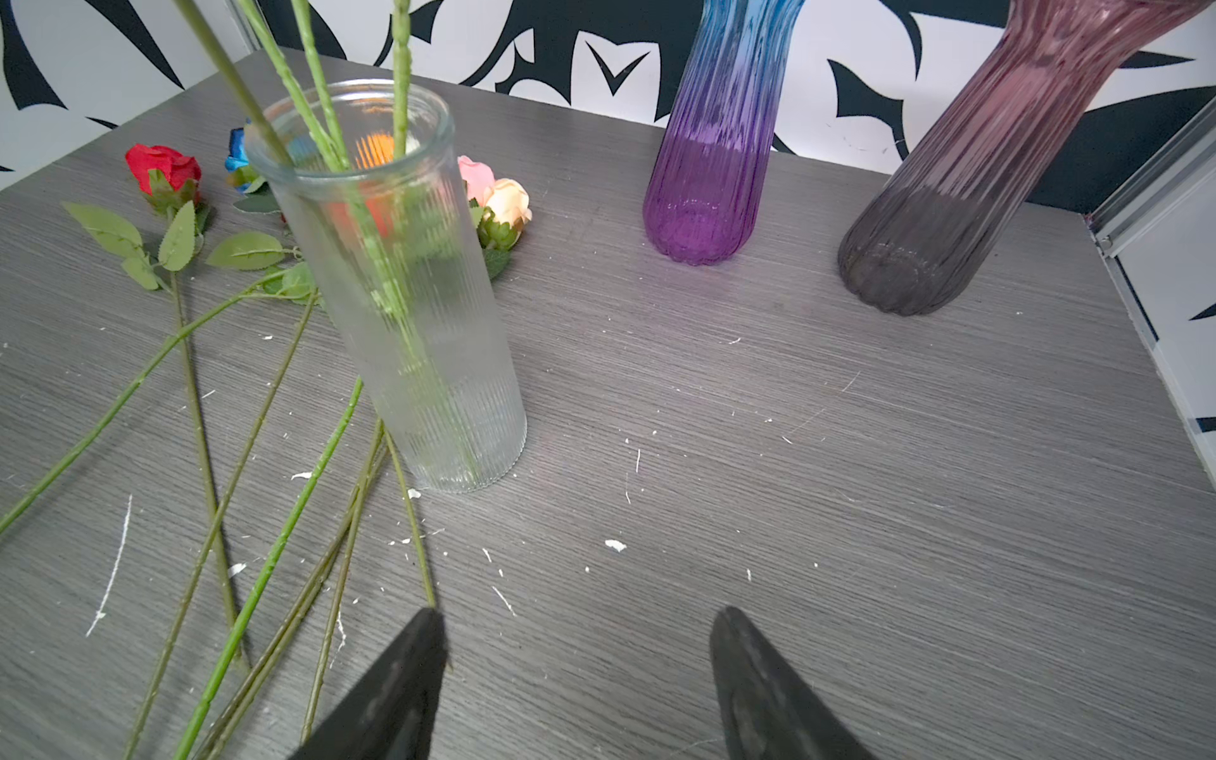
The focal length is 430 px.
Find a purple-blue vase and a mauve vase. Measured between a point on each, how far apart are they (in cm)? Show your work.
Purple-blue vase: at (707, 180), depth ≈ 34.9 cm
Mauve vase: at (922, 235), depth ≈ 32.8 cm
Offset across the image ≈ 16.8 cm
Depth offset = 34.9 - 32.8 = 2.1 cm
Distance = sqrt(offset across the image^2 + depth offset^2) = sqrt(16.8^2 + 2.1^2) = 16.9 cm
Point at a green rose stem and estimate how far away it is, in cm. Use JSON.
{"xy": [318, 470], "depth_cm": 27.3}
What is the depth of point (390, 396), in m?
0.215
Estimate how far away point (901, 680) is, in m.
0.231
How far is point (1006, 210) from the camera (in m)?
0.300
